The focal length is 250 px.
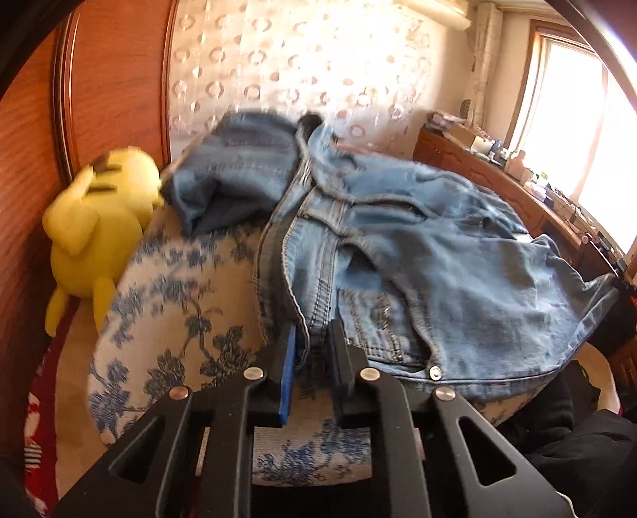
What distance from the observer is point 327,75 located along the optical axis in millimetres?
1595

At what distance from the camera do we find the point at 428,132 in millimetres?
1873

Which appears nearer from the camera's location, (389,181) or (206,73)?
(389,181)

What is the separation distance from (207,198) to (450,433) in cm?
23.1

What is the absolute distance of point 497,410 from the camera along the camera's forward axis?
120mm

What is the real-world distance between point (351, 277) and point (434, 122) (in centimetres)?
240.7

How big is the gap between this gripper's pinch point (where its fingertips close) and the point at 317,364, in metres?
0.02

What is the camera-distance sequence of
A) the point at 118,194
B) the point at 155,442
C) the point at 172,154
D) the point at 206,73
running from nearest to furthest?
the point at 155,442
the point at 118,194
the point at 206,73
the point at 172,154

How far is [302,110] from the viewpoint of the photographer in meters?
1.79

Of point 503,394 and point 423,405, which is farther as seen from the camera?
point 503,394

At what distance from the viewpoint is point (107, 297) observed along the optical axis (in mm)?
331

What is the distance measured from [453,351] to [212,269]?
0.19m

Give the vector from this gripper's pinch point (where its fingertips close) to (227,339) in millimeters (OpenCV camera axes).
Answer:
(-54, 11, 16)

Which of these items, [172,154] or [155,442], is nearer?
[155,442]

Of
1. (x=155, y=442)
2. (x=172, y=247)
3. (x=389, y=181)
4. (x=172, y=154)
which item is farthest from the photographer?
(x=172, y=154)

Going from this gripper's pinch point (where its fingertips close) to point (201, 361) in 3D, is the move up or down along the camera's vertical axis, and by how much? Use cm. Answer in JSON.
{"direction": "down", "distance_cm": 2.3}

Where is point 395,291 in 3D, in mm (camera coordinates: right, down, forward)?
(63, 18, 180)

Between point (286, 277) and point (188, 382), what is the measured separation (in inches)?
3.43

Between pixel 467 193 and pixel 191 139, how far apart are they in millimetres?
2195

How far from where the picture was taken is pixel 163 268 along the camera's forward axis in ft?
0.58

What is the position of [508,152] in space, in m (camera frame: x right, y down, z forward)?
(1.586, -0.928, 1.350)

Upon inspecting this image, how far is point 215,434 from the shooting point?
0.166 feet

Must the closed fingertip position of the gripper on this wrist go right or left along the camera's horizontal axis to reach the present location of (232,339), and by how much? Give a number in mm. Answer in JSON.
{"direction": "left", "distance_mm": 51}

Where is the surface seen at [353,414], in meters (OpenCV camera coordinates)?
(0.012, 0.045, 0.065)

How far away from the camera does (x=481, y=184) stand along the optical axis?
1.40 metres

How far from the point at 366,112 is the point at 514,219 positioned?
192.5 cm

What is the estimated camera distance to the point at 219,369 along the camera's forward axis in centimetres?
13.1
